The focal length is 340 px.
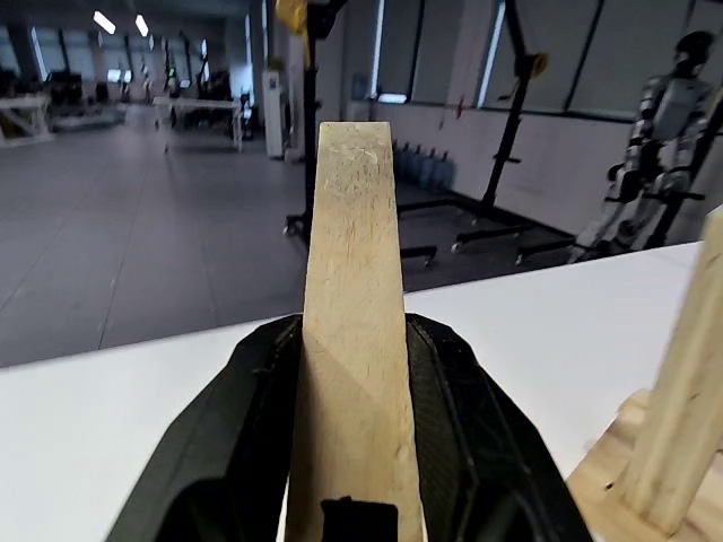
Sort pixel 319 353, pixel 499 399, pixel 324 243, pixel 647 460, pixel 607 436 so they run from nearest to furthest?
pixel 499 399
pixel 319 353
pixel 324 243
pixel 647 460
pixel 607 436

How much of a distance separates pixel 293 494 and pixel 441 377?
40 mm

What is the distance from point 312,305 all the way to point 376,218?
0.040 meters

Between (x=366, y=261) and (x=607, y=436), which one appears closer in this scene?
(x=366, y=261)

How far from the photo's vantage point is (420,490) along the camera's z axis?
0.228ft

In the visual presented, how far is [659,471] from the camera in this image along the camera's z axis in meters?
0.224

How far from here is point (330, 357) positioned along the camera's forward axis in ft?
0.285

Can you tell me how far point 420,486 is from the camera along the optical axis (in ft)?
0.230

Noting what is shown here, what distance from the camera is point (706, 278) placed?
0.540 feet

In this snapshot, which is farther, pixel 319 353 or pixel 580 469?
pixel 580 469

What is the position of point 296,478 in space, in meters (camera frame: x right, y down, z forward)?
(-0.014, 0.039, 0.074)

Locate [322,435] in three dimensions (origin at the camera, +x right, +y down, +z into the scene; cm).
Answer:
(-0.9, 3.2, 7.8)

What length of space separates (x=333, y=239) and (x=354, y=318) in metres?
0.030

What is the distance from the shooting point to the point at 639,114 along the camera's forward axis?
1.628 m

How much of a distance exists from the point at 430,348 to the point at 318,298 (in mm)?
36

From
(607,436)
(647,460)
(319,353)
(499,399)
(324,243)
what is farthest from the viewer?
(607,436)

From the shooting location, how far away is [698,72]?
1.500m

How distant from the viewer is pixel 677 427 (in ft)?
0.668

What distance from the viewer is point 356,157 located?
0.416ft

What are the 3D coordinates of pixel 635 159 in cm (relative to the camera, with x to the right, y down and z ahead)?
(135.2, -67.2, 169.1)

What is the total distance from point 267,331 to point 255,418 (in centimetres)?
2.7

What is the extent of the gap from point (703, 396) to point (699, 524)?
14.0cm

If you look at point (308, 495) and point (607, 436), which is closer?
point (308, 495)
